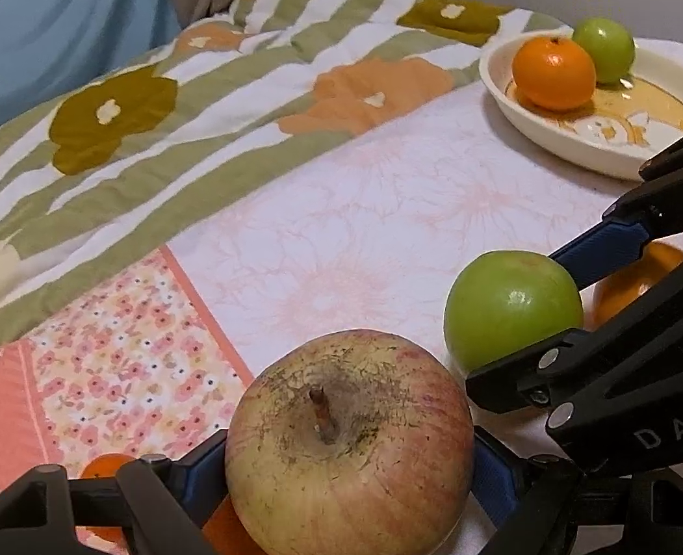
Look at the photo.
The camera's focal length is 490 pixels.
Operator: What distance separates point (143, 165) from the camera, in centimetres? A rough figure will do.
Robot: 68 cm.
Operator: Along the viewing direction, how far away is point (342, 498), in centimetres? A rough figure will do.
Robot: 10 cm.
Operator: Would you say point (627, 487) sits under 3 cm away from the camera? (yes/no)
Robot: No.
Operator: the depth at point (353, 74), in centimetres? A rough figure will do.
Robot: 75 cm.
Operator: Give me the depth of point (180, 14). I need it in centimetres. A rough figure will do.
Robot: 114 cm.
